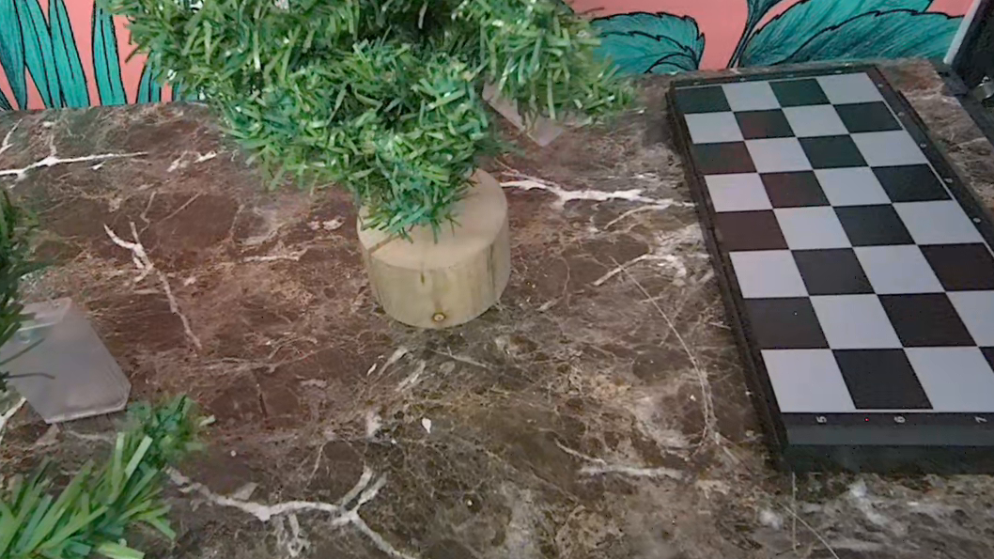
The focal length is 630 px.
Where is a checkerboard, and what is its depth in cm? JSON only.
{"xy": [918, 356], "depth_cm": 30.0}
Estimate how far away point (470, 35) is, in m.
0.230
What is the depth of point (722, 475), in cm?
30.5
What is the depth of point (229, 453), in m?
0.354
